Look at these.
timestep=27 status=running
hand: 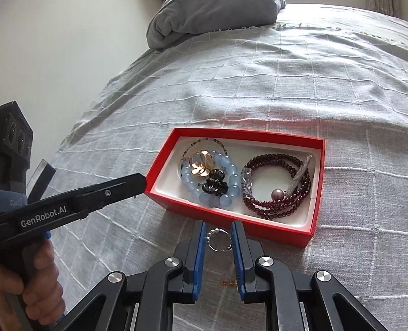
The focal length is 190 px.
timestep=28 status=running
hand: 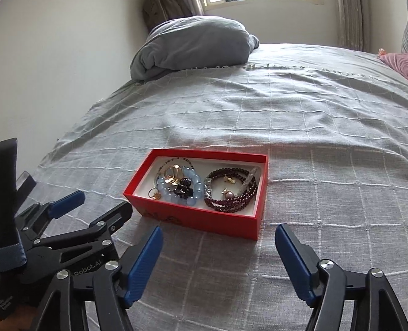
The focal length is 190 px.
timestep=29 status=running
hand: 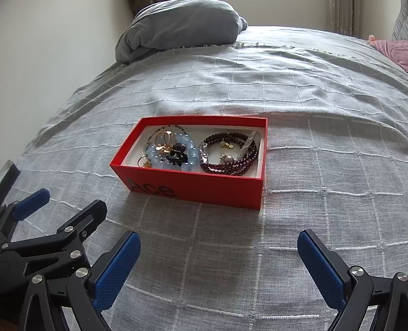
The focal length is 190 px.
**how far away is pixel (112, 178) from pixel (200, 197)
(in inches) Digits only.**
6.4

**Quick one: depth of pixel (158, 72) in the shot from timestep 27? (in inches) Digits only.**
21.4

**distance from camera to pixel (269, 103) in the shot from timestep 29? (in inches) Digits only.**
12.6

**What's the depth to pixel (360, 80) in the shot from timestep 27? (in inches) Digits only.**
9.0

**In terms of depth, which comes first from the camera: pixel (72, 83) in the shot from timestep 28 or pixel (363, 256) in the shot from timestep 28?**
pixel (363, 256) in the shot from timestep 28

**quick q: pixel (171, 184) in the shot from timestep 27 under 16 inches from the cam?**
Yes

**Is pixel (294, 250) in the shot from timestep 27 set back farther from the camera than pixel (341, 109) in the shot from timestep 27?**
No

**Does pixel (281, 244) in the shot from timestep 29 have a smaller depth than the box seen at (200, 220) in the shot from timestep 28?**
Yes

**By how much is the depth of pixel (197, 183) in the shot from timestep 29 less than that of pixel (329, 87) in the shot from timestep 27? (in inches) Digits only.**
2.5

